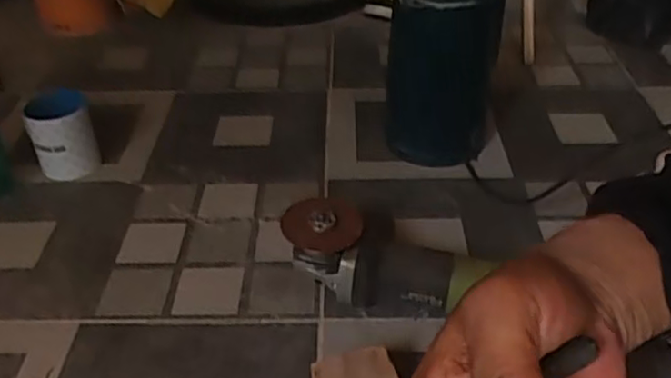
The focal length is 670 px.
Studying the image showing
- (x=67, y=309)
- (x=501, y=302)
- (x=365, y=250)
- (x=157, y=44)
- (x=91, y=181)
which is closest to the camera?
(x=501, y=302)

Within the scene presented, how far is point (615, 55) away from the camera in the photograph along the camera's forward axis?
47.68 inches

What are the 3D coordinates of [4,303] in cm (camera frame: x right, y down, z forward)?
(-38.5, 13.3, 77.4)

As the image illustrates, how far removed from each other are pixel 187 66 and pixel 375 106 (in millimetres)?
404

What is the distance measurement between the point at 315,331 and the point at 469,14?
0.43 m

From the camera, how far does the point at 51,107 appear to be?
920 mm

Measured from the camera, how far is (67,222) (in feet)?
2.81

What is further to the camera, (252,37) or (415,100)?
(252,37)

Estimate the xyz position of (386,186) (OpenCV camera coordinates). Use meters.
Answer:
(0.070, -0.003, 0.903)

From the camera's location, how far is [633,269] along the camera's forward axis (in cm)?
30.3

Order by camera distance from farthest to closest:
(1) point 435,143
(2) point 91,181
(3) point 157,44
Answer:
(3) point 157,44 > (1) point 435,143 > (2) point 91,181

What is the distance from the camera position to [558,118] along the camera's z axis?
1.02 meters

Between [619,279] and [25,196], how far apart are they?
828mm

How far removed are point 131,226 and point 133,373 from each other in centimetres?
24.2

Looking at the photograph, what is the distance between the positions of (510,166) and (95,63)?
34.29 inches

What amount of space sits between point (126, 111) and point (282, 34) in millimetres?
346

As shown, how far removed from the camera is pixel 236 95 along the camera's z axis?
3.659 feet

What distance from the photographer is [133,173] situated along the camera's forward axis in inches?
37.57

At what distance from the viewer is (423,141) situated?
1101 millimetres

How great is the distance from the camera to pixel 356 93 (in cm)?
110.6

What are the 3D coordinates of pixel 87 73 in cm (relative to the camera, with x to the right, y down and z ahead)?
(-50.1, -23.4, 134.9)

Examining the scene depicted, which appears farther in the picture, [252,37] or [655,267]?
[252,37]

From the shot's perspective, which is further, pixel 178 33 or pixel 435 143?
pixel 178 33
